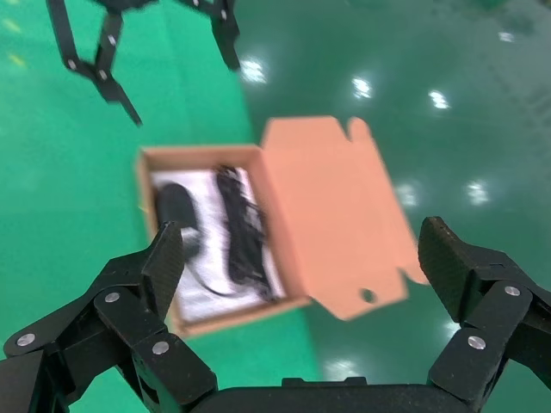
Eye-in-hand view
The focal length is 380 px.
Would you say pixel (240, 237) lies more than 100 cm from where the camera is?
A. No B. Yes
A

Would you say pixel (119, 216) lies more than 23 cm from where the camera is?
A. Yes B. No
A

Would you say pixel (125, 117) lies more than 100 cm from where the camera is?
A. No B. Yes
A

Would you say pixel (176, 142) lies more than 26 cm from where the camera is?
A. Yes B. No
A

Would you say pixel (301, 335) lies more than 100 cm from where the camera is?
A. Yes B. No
B

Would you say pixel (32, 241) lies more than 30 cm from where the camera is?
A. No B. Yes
B

